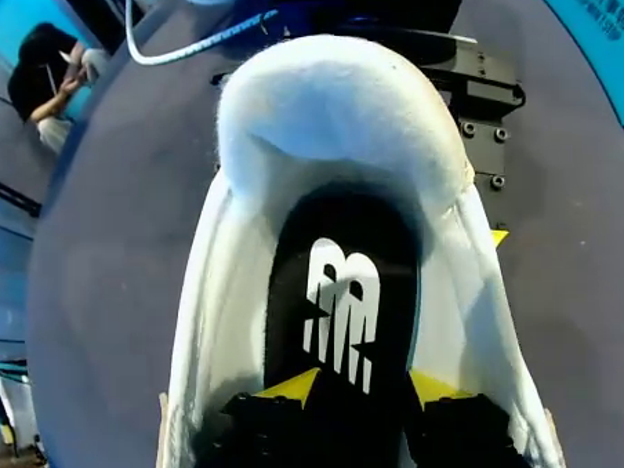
Estimate how far point [203, 152] lies from point [464, 31] in the physical scene. In centimeters, please. Just the number.
24.5

Tell me the distance between the camera and the insole at [344, 285]. In centimeters, please. Just the number.
10.4

Kindly provide the distance between the insole at [344, 285] and point [552, 155]. In centimeters, please. Just the number.
17.1

